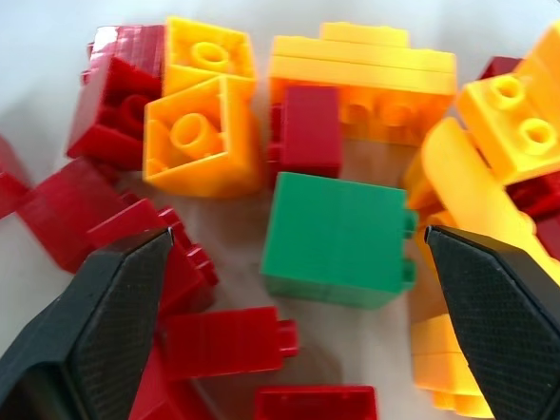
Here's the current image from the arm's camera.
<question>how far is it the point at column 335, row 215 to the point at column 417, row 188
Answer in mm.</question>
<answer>36 millimetres</answer>
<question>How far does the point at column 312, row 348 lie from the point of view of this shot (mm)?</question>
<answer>116 millimetres</answer>
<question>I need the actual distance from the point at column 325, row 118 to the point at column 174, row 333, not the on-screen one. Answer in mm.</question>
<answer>77 millimetres</answer>
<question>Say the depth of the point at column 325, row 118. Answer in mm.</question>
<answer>118 millimetres</answer>
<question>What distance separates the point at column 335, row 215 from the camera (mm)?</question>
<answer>104 millimetres</answer>
